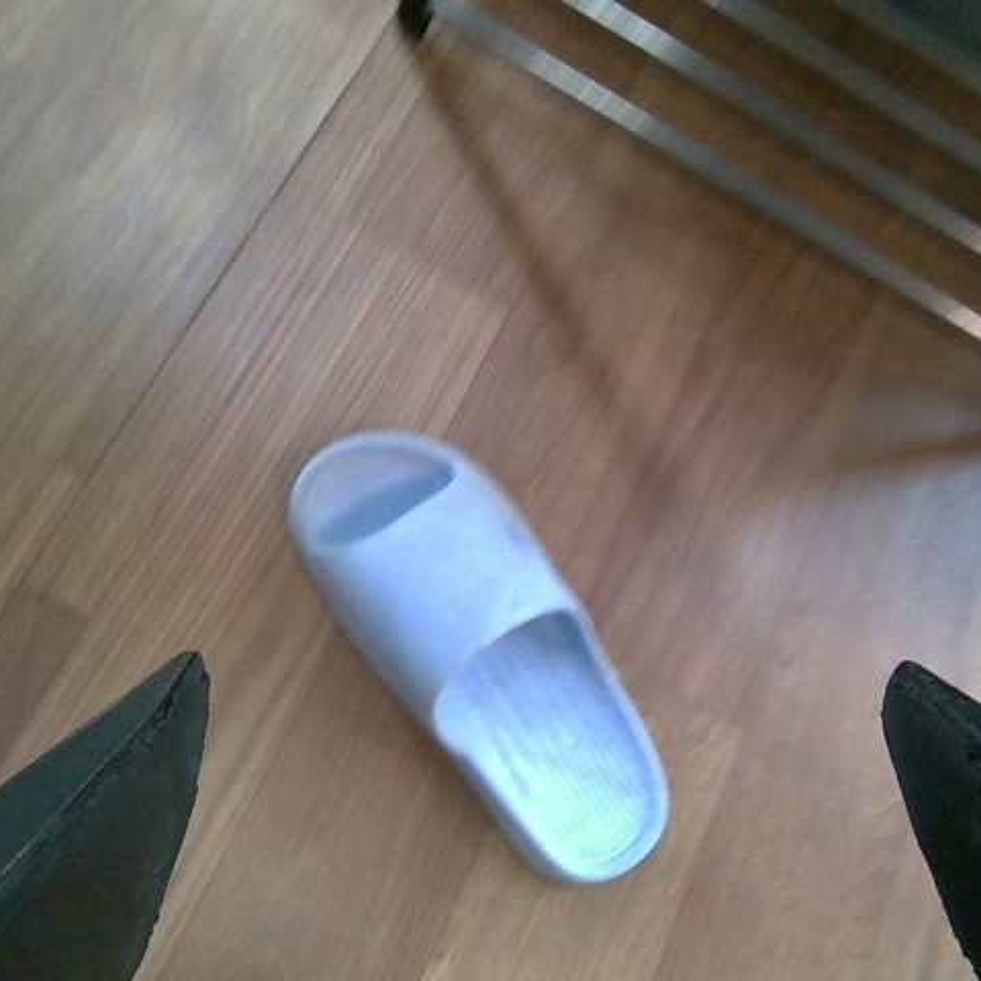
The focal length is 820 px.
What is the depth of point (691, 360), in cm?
46.7
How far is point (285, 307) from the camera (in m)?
0.420
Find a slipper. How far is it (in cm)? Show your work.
Pixel: (428, 563)
Opposite edges: (343, 438), (629, 867)
Span in the image = √((629 - 343)² + (867 - 438)²) = 516 px
Physical span ≈ 24.0 cm
Depth = focal length · physical span / span in the image = 820 · 24.0 / 516 = 38.1 cm
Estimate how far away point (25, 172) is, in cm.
40.8
